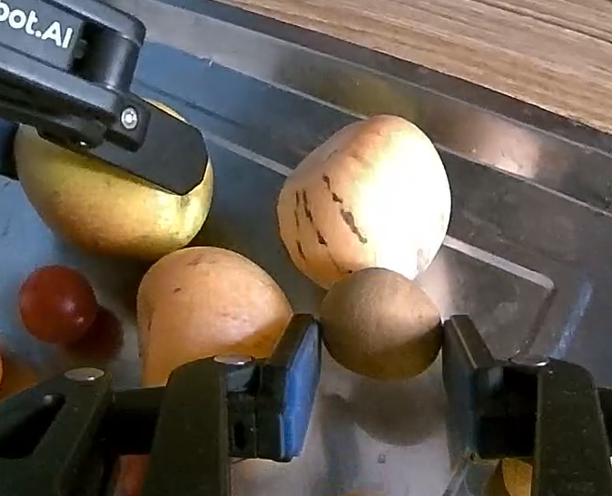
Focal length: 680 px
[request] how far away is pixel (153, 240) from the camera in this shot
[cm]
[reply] That's 19.1 cm.
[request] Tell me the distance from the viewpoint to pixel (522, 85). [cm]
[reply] I'd estimate 23.9 cm.
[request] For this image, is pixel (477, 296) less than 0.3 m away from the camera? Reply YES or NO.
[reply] YES.
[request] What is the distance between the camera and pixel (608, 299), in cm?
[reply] That's 18.6 cm.
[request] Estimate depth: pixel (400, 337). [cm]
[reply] Depth: 13.8 cm.
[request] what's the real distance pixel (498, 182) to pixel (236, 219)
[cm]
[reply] Straight line: 8.7 cm.
